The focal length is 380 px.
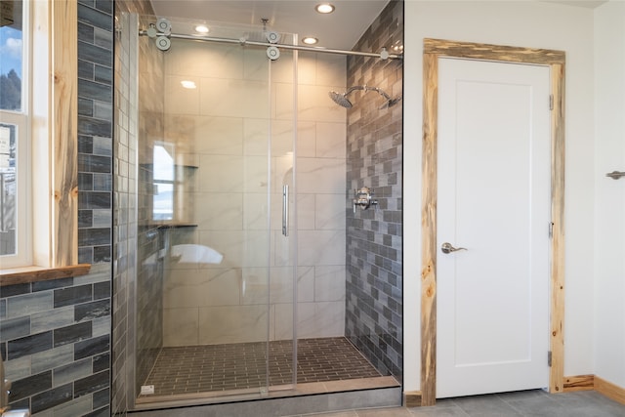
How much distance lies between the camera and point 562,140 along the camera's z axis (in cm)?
254

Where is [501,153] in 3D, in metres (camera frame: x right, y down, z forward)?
(1.23, -0.36, 2.47)

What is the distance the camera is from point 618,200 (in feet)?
8.09

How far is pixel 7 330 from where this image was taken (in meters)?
1.51

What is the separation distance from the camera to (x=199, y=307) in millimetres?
2326

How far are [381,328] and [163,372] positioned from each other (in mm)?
1435

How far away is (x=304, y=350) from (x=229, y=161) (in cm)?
172

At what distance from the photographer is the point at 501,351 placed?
97.7 inches

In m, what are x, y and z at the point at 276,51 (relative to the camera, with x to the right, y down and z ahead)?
(-0.21, -0.94, 2.26)

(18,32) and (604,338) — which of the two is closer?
(18,32)

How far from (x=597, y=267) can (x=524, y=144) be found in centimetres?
100

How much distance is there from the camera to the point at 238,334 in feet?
7.59

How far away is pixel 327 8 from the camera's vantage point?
2592 mm

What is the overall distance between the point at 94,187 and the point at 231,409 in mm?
1417

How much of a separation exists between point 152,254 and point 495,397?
2.35 metres

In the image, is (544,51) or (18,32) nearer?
(18,32)

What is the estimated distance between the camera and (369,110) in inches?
116

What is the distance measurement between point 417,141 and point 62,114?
74.3 inches

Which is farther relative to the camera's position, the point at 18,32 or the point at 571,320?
the point at 571,320

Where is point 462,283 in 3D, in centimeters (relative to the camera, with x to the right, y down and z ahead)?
(96, 48, 243)

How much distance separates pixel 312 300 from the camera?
11.2ft
